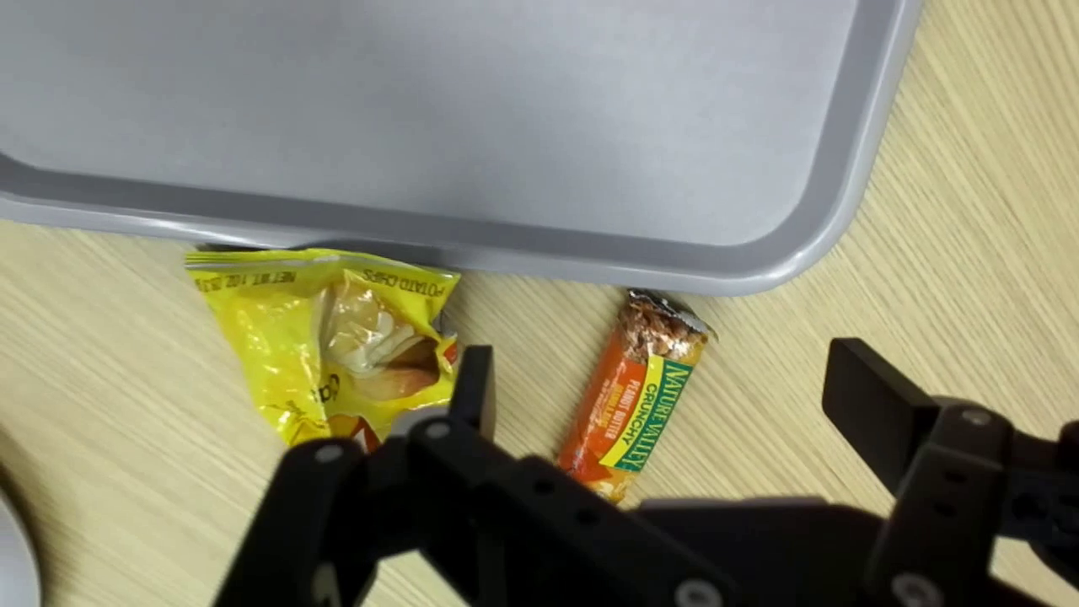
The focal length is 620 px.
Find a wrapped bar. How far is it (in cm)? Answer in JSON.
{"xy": [636, 397], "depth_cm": 30.5}
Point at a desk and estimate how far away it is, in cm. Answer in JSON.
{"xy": [968, 252], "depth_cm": 31.4}
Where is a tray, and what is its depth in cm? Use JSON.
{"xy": [506, 126], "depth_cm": 27.4}
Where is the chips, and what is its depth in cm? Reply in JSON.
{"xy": [337, 337], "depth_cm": 26.4}
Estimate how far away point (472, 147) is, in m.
0.276
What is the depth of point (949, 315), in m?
0.327
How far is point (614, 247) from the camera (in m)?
0.292
